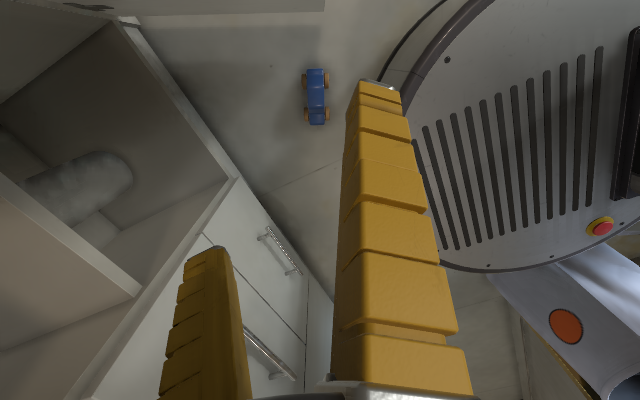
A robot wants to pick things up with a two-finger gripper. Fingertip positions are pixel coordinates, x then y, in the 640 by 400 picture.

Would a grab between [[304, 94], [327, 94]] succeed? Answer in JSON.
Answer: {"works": true}

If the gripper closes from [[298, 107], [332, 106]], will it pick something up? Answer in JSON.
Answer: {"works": true}

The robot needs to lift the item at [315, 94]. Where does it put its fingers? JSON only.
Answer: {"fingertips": [[303, 99], [328, 98]]}

